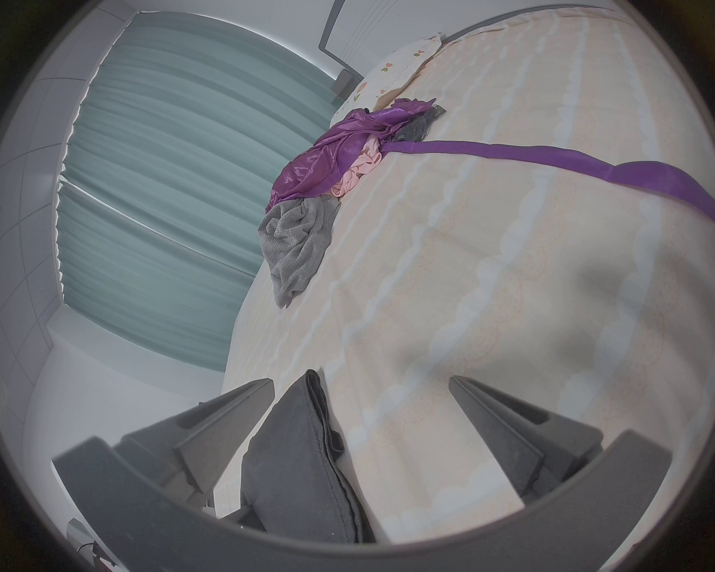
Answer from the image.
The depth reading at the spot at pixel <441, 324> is 12.0 cm.
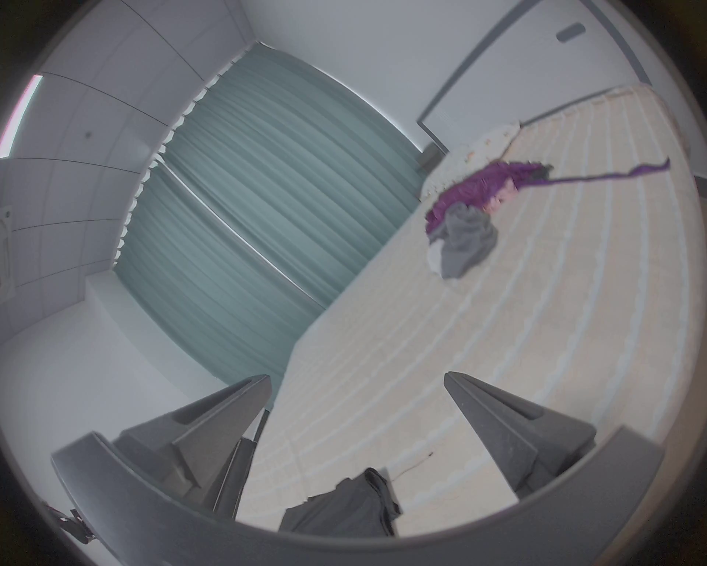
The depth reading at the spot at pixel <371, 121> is 139.2 cm.
